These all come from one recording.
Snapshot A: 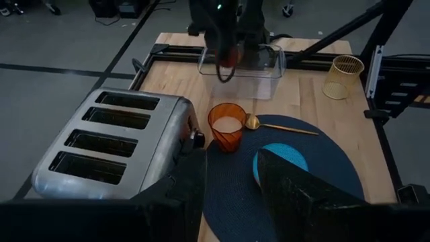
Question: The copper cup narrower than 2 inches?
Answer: No

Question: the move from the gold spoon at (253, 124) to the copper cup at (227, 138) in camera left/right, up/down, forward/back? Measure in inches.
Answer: 3.0 inches to the left, 1.2 inches down, 4.3 inches back

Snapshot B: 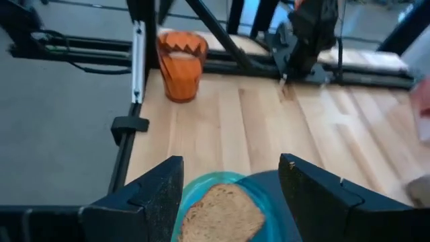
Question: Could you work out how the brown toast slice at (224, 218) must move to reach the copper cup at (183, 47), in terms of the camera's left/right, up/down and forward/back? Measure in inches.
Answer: 2.8 inches to the left, 10.7 inches up, 4.3 inches forward

